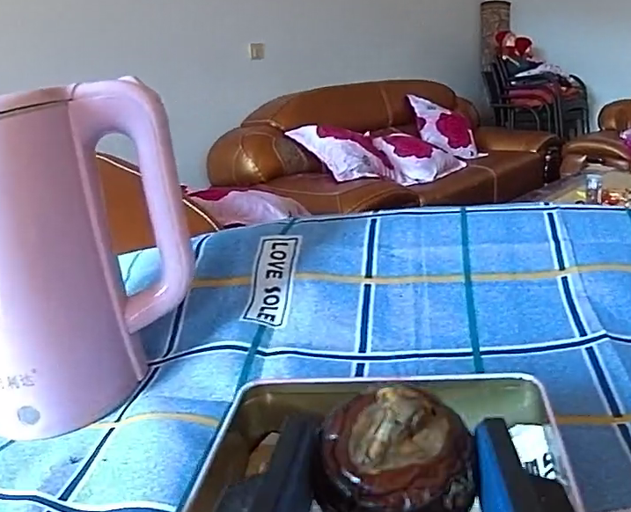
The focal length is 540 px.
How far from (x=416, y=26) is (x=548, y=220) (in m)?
3.573

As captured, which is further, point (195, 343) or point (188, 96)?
point (188, 96)

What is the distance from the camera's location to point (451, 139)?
2.996m

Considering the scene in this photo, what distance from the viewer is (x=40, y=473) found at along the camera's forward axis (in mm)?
270

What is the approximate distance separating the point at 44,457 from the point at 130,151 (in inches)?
86.28

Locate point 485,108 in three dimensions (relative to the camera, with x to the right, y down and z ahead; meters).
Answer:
(1.342, -1.216, 4.097)

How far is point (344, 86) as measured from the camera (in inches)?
116.69

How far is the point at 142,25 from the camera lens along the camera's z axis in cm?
223.8

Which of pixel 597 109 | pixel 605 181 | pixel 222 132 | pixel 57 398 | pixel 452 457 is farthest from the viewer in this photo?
pixel 597 109

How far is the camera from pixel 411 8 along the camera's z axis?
11.475ft

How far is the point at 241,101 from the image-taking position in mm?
2707

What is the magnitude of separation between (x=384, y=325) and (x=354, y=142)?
206.3 centimetres

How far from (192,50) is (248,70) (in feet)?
1.167

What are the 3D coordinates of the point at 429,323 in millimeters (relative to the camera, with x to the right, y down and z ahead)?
(81, 48, 378)

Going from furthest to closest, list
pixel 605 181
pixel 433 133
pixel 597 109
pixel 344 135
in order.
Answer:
1. pixel 597 109
2. pixel 433 133
3. pixel 344 135
4. pixel 605 181

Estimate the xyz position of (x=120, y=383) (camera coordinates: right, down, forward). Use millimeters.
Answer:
(-136, 84, 347)

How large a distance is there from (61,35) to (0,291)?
214.7cm

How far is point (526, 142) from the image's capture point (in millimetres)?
3281

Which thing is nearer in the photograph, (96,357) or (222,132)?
(96,357)

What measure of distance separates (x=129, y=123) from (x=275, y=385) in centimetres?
18.6

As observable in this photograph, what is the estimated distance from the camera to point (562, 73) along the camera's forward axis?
12.558 ft

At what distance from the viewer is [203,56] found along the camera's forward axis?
2.504 meters

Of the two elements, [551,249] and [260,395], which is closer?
[260,395]
